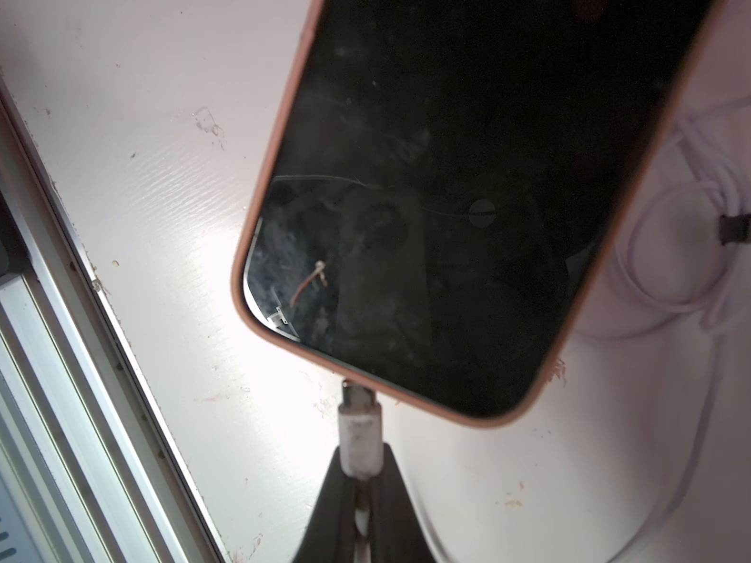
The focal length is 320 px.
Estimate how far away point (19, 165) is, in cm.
19.7
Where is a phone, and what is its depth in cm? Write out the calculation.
Pixel: (467, 124)
Edges: (289, 80), (615, 227)
Size in pixels = sqrt((615 - 289)^2 + (227 - 80)^2) = 358 px
True size ≈ 7.7 cm
Depth = focal length * true size / size in pixels = 320 * 7.7 / 358 = 6.9 cm
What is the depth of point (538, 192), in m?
0.07
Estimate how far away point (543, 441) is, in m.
0.20
